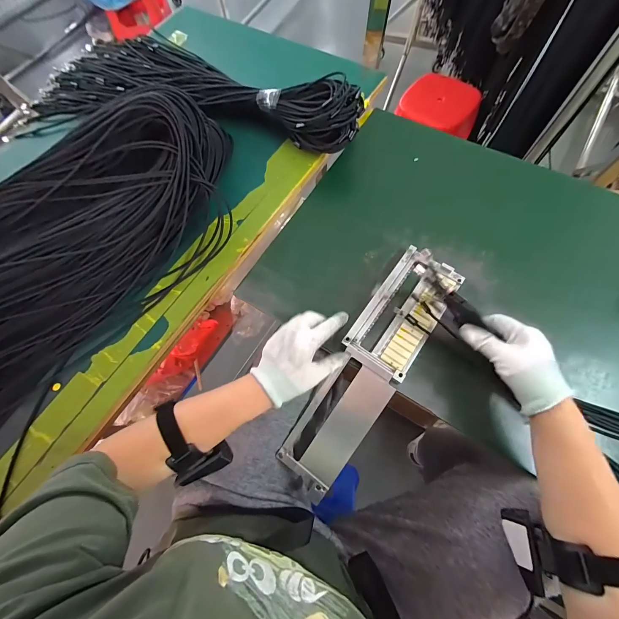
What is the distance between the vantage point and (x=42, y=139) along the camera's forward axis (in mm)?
603

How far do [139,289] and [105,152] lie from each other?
0.232m

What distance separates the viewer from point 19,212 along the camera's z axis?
1.531 ft

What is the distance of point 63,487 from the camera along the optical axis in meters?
0.267

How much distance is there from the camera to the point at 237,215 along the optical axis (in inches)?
20.10

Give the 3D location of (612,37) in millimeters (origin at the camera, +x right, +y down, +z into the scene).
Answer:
(589, -529, 562)

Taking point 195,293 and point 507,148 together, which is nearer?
point 195,293

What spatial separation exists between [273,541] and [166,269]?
1.368 feet

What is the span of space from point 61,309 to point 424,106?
4.190 feet

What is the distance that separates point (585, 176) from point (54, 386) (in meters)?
1.642

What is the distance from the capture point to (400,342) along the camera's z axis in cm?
42.7

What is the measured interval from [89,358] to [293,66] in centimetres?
74.3

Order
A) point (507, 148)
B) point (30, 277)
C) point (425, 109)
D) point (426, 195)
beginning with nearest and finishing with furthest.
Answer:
point (30, 277) → point (426, 195) → point (507, 148) → point (425, 109)

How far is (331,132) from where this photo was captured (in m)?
0.518

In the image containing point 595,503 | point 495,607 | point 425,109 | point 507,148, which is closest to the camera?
point 595,503

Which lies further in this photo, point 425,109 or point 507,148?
point 425,109

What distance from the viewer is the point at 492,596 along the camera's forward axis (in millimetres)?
334

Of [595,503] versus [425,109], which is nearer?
[595,503]

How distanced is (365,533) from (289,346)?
0.325 metres

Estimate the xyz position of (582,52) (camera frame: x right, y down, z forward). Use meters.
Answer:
(0.582, -0.549, 0.616)

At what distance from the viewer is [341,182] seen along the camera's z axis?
636 mm

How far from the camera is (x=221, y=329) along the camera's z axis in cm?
80.7

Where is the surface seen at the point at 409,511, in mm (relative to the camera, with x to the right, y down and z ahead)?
(151, 305, 436)
